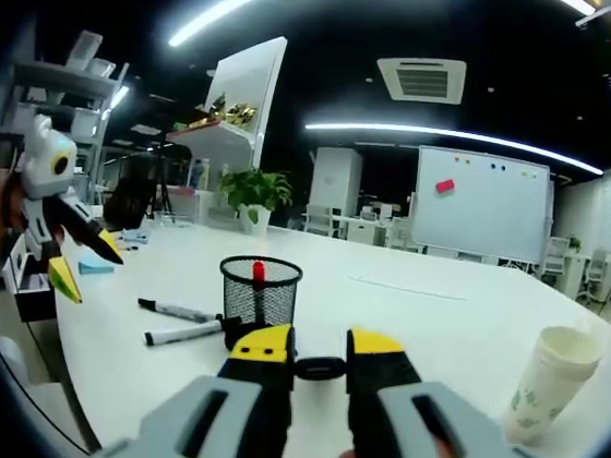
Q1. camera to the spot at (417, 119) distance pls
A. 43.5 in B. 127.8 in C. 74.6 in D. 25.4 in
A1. B

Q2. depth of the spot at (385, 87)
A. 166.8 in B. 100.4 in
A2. B

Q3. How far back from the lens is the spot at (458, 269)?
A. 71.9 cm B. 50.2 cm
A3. A

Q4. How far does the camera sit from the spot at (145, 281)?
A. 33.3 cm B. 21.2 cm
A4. A

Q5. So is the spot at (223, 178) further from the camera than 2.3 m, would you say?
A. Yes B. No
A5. B

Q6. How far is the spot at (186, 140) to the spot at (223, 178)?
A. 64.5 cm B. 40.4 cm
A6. A

